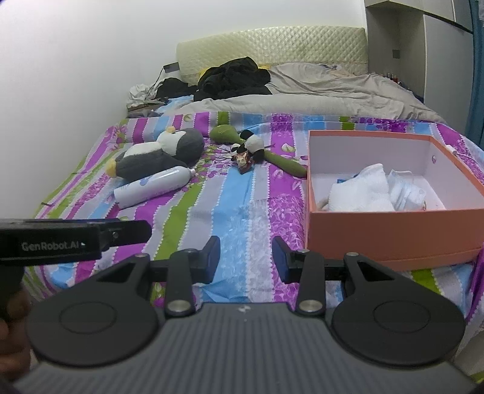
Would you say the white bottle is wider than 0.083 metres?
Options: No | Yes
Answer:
No
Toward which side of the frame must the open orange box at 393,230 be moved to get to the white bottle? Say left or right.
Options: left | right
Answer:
left
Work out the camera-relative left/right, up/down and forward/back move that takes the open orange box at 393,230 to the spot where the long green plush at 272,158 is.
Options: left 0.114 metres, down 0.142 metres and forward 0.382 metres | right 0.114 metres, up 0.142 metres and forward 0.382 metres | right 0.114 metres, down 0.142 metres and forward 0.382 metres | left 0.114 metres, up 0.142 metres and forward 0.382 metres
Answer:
left 0.114 metres, up 0.142 metres and forward 0.382 metres
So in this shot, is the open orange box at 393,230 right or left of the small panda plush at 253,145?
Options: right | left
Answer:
right
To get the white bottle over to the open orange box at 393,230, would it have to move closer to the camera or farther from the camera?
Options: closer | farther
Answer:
closer
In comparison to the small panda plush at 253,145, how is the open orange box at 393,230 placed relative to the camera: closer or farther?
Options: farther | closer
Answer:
closer
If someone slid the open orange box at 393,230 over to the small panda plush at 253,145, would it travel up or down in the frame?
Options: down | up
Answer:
up
